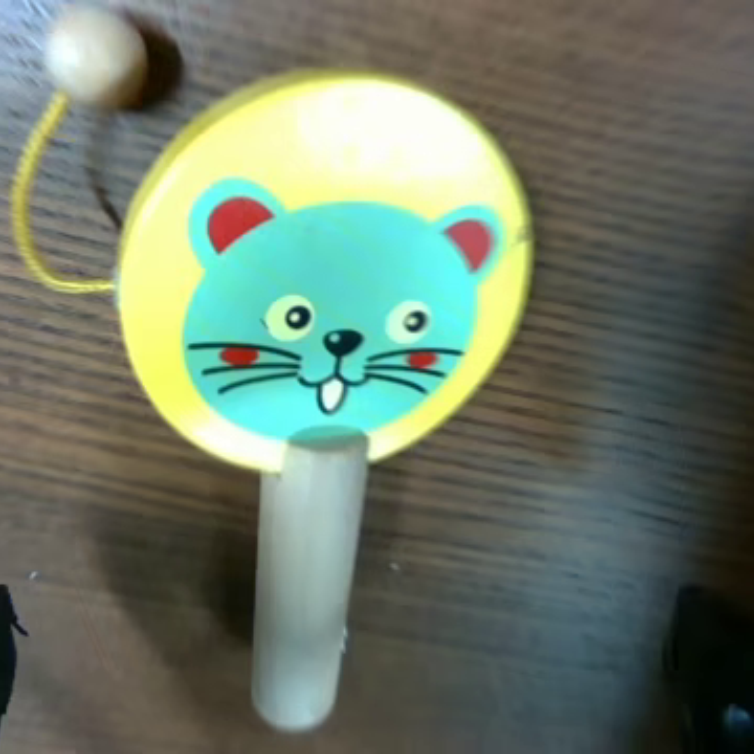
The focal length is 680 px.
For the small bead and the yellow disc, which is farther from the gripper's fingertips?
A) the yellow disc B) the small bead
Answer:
B)
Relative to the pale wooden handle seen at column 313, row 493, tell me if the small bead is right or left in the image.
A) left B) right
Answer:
A)
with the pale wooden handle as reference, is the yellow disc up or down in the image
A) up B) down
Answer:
A)
